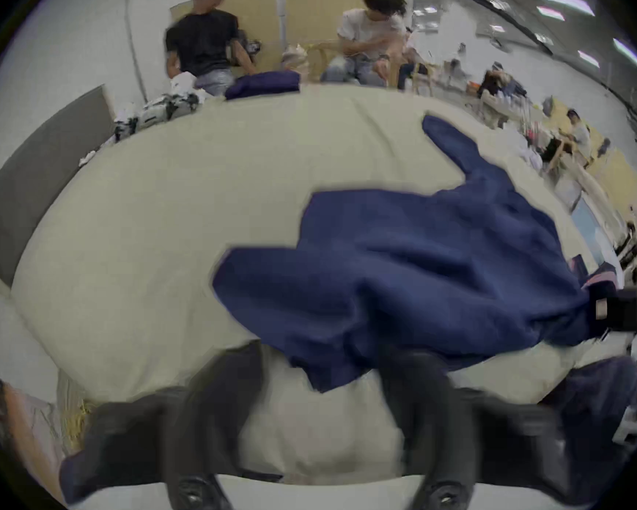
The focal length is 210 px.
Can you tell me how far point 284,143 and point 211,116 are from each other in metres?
0.408

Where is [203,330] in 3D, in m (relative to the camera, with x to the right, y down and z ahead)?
(-0.105, 0.069, 0.164)

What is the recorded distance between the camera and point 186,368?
0.467ft

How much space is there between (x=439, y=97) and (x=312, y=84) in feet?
13.878

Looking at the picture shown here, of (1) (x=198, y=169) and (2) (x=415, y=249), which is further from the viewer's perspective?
(1) (x=198, y=169)

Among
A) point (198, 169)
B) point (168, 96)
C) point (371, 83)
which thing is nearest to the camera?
point (198, 169)

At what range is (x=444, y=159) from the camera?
13.27 inches

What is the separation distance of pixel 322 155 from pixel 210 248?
22.8 cm

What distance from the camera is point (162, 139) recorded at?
45.2 cm

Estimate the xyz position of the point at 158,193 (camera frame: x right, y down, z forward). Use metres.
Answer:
(-0.278, -0.106, 0.282)

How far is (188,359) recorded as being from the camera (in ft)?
0.484

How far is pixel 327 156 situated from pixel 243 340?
29.5 centimetres

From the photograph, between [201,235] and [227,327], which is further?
[201,235]

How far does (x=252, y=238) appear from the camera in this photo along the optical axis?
0.222m

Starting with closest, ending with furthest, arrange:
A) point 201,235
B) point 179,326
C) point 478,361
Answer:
point 478,361 < point 179,326 < point 201,235

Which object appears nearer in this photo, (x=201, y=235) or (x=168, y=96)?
(x=201, y=235)

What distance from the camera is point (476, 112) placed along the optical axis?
2772mm

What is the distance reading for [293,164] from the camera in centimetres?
30.5

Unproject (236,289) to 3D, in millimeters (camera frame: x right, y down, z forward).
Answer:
(-73, 31, 176)

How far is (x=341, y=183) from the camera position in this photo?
10.90 inches

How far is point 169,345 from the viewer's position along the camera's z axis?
15.3 centimetres

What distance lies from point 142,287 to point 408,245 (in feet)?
0.954

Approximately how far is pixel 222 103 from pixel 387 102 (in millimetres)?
631
